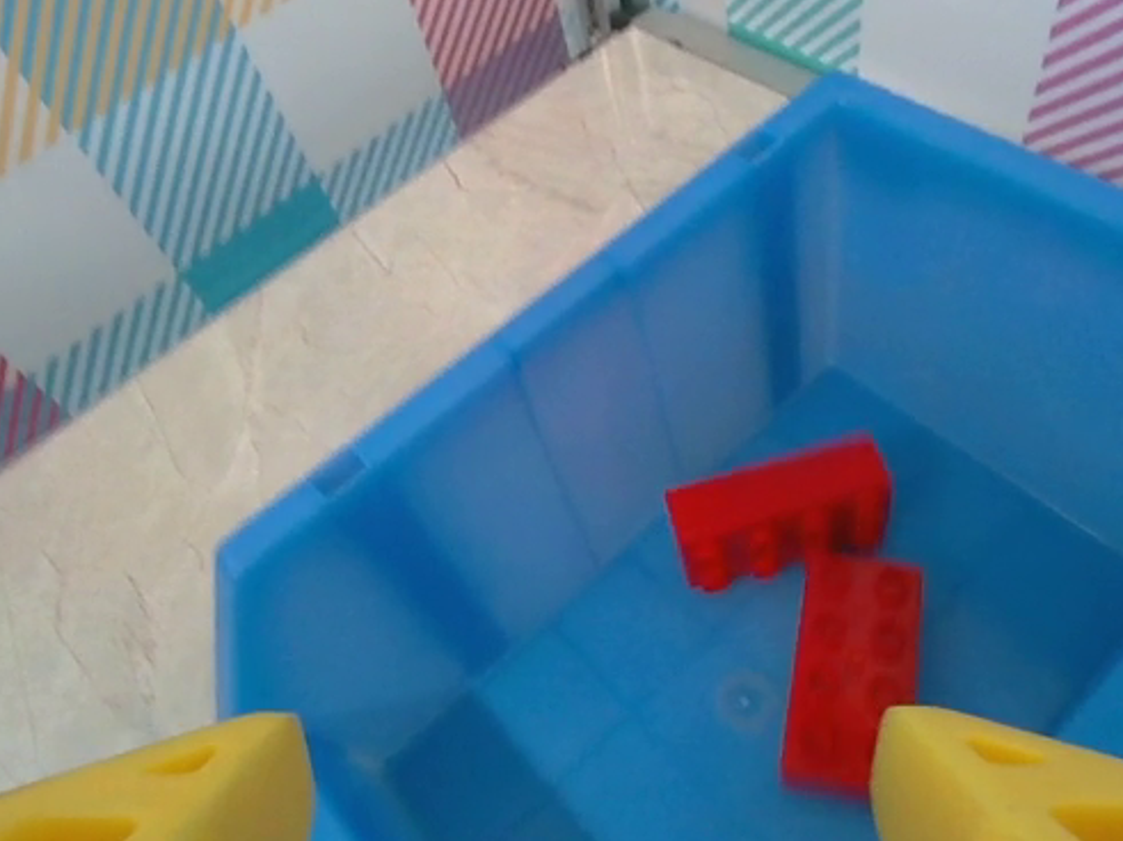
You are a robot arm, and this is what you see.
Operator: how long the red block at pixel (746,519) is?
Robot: 0.064 metres
